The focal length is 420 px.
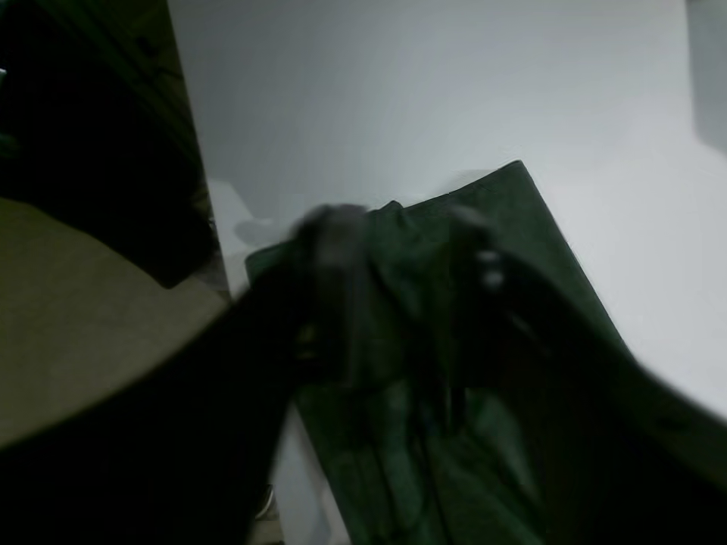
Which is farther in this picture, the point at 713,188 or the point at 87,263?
the point at 87,263

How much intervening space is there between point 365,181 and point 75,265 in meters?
1.235

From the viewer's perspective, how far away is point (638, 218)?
26.6 cm

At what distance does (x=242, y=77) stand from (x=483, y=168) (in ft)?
0.705

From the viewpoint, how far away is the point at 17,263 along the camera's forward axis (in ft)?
4.181

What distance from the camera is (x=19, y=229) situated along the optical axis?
1.302 meters

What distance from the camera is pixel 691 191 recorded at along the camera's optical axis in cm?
26.4

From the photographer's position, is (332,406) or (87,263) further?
(87,263)

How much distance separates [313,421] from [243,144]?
21.9 cm

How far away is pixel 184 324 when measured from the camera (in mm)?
1133

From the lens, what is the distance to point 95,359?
45.36 inches

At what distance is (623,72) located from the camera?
0.976ft

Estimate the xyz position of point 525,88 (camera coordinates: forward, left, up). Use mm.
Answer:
(308, -124, 141)

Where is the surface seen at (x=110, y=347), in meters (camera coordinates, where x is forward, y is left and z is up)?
(1.154, 0.659, -0.196)

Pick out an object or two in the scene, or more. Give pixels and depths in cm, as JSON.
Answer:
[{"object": "t-shirt", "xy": [522, 219], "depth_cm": 27.8}]

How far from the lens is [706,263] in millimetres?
250

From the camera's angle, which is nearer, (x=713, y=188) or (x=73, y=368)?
(x=713, y=188)

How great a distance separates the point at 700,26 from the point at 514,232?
231 millimetres
